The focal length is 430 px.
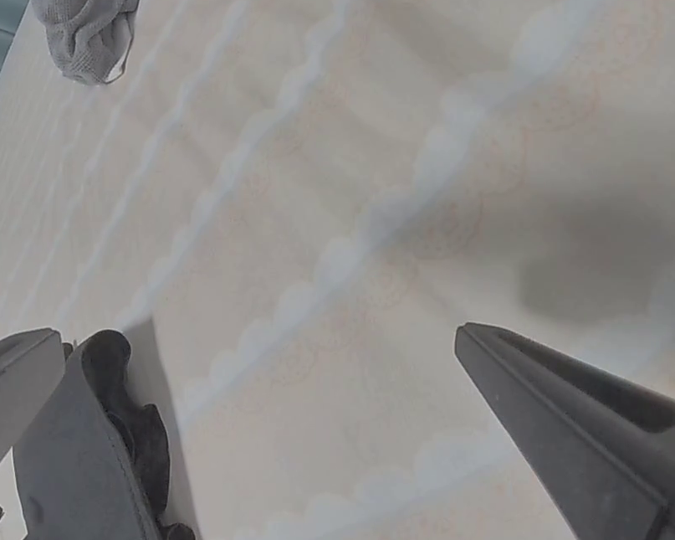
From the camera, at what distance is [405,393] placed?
0.492 ft

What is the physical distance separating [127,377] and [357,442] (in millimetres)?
184

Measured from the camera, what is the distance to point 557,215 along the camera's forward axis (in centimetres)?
11.8

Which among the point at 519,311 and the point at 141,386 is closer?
the point at 519,311

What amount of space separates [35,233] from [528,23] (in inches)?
21.07

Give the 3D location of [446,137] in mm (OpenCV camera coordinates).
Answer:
(36, -41, 138)

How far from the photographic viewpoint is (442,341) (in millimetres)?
142

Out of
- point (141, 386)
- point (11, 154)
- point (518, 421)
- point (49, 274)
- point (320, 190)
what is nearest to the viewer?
point (518, 421)

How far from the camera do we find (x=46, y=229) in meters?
0.416

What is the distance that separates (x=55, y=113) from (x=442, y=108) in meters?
0.505

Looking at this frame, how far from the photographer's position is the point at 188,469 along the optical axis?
0.227 metres

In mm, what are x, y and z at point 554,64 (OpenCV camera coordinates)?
(67, -55, 114)

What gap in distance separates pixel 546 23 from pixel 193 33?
216mm

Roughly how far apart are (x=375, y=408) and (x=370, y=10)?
14.9 centimetres

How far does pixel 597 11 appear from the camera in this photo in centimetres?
10.4

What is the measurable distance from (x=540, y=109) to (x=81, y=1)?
0.372m

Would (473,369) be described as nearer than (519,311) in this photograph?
Yes

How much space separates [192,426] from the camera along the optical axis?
0.226 m

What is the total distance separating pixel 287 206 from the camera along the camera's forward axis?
0.184 metres

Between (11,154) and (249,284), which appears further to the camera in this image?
(11,154)

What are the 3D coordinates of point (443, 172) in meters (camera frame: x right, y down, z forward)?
(0.035, -0.030, 0.140)

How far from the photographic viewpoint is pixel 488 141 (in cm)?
12.9

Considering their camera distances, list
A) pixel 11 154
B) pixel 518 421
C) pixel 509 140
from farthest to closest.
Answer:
pixel 11 154
pixel 509 140
pixel 518 421
